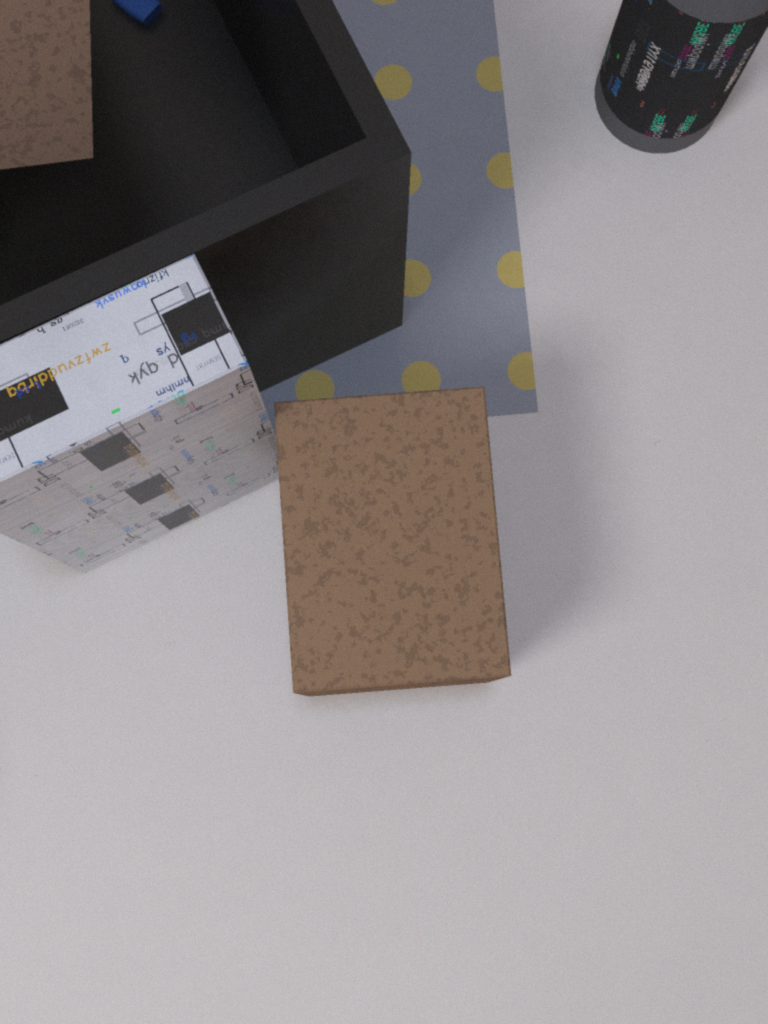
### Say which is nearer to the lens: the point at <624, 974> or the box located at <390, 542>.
It looks like the box located at <390, 542> is nearer.

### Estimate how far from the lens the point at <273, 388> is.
Roughly 540 mm.

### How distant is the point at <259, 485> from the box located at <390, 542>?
About 110 mm, straight-line.

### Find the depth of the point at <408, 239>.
It's 550 mm away.

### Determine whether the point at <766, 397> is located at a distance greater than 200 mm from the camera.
yep

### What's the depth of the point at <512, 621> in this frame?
The point at <512, 621> sits about 525 mm away.

